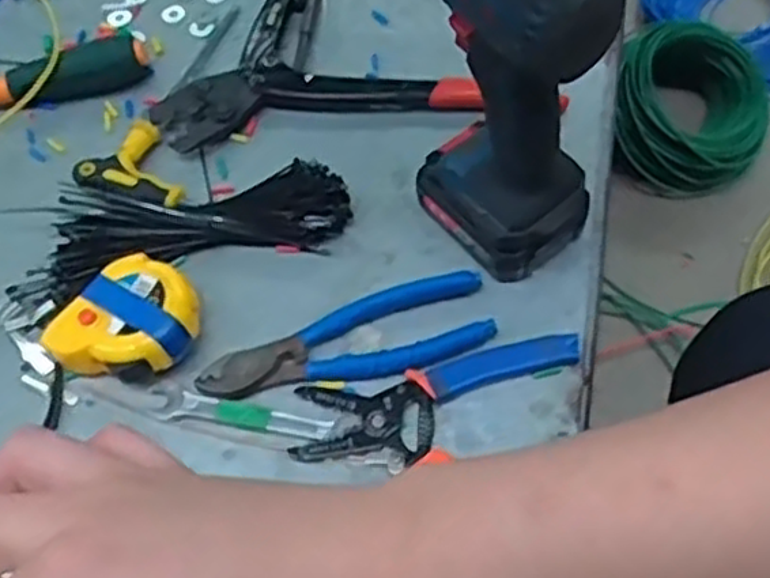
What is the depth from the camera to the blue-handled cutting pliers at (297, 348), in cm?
48.4
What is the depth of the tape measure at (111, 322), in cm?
48.3
